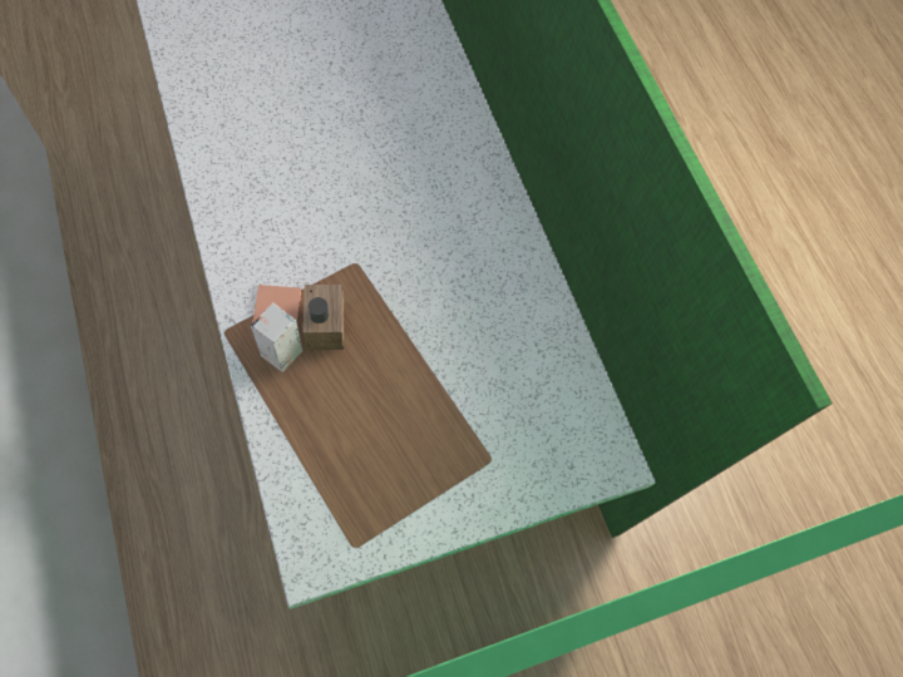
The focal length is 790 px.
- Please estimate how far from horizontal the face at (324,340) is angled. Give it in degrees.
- approximately 90 deg
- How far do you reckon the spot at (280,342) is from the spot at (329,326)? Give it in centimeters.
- approximately 8.0 centimetres
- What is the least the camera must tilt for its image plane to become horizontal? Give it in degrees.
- approximately 24 deg
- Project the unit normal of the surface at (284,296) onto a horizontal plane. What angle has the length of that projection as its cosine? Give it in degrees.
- approximately 90 deg
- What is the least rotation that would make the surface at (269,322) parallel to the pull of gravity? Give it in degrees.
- approximately 90 deg
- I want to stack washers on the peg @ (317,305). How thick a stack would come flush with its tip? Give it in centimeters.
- approximately 3.0 centimetres
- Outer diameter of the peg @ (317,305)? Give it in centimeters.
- approximately 2.8 centimetres
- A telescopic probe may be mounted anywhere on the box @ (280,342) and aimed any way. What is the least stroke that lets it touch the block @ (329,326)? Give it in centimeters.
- approximately 0.6 centimetres
